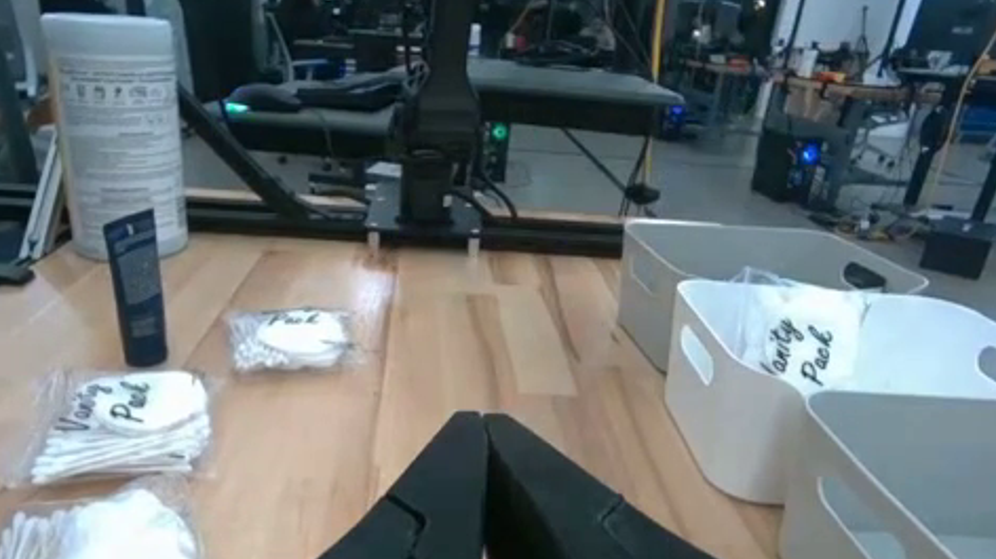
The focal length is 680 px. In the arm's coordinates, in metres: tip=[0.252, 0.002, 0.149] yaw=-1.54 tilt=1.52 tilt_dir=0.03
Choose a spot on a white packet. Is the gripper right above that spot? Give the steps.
White packet: at (125, 420)
Going straight down, the gripper lands: below the image
Gap right in the image: about -0.160 m
Gap up in the image: about 0.214 m
Image right, in the arm's axes = (cos(yaw), sin(yaw)) = (cos(-1.54), sin(-1.54)) = (0.031, -1.000)
Image up, in the arm's axes = (-sin(yaw), cos(yaw)) = (1.000, 0.031)
Move = gap right * image right + gap up * image up = -0.160 * (0.031, -1.000) + 0.214 * (1.000, 0.031) = (0.209, 0.167) m
Target = tip + move = (0.252, 0.002) + (0.209, 0.167) = (0.461, 0.169) m
Distance to move = sqrt(0.209^2 + 0.167^2) = 0.268 m
Lined up (within 0.02 m)? 0.268 >= 0.02, so no
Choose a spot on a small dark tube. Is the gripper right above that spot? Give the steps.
Small dark tube: at (129, 233)
Going straight down, the gripper lands: below the image
Gap right in the image: about -0.195 m
Gap up in the image: about 0.323 m
Image right, in the arm's axes = (cos(yaw), sin(yaw)) = (cos(-1.54), sin(-1.54)) = (0.031, -1.000)
Image up, in the arm's axes = (-sin(yaw), cos(yaw)) = (1.000, 0.031)
Move = gap right * image right + gap up * image up = -0.195 * (0.031, -1.000) + 0.323 * (1.000, 0.031) = (0.317, 0.205) m
Target = tip + move = (0.252, 0.002) + (0.317, 0.205) = (0.569, 0.207) m
Distance to move = sqrt(0.317^2 + 0.205^2) = 0.378 m
Lined up (within 0.02 m)? 0.378 >= 0.02, so no
